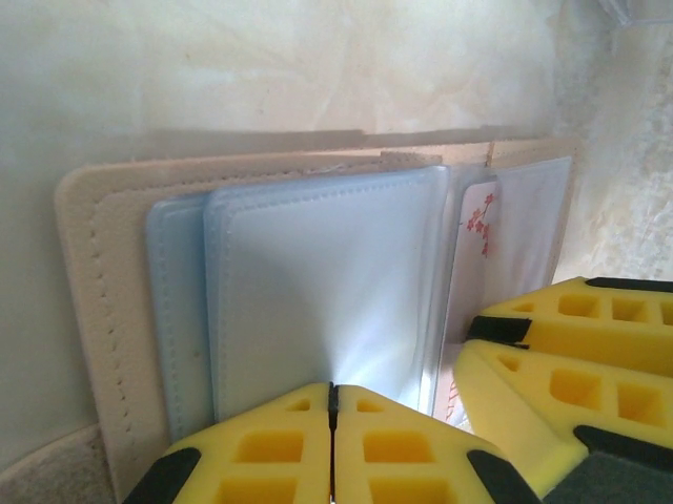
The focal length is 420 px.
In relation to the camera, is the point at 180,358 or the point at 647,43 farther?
the point at 647,43

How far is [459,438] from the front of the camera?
0.217 feet

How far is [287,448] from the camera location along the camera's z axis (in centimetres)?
7.1

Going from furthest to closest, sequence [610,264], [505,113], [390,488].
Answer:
[610,264] → [505,113] → [390,488]

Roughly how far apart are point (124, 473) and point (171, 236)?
1.68 inches

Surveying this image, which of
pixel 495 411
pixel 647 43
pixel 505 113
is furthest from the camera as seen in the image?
pixel 647 43

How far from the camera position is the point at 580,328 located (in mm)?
109

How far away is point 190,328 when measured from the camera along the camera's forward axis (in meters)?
0.073

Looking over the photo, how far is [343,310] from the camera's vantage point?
95mm

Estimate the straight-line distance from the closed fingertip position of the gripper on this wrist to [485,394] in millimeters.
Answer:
41

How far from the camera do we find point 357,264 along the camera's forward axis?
9.4 cm

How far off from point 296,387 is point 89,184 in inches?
2.28

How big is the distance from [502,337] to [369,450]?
0.069m

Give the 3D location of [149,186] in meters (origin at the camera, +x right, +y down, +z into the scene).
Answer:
(-0.027, -0.011, 0.063)

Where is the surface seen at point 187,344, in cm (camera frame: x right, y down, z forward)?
(-2.5, 1.6, 7.3)

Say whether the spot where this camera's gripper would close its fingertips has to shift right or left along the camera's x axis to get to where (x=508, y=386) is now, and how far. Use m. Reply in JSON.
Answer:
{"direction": "right", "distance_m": 0.041}

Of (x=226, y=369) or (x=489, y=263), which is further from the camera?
(x=489, y=263)

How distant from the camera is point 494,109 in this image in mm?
118

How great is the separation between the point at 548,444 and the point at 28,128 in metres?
0.106

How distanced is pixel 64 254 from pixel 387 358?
81mm

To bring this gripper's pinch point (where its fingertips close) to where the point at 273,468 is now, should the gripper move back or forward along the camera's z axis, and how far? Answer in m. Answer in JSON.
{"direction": "back", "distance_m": 0.036}

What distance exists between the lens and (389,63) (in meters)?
0.087

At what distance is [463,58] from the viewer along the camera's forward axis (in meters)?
0.103

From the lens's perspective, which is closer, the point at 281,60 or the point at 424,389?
the point at 281,60

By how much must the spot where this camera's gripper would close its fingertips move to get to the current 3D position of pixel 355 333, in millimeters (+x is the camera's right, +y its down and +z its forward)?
(6, -15, 6)

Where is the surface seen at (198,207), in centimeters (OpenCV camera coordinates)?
(-2.2, -0.8, 6.8)

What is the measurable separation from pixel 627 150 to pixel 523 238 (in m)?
0.107
